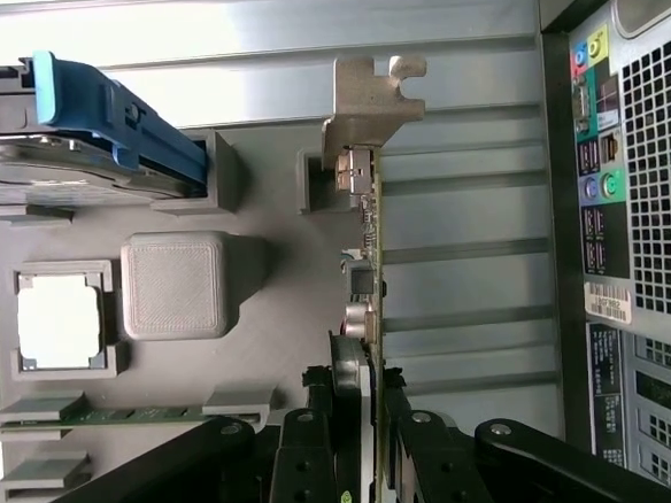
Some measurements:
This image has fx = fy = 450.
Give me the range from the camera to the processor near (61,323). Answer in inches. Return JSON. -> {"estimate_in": 9.5}
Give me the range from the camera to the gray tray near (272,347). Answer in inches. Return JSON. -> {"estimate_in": 10.3}
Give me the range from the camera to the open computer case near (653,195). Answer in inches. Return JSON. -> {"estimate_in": 7.7}
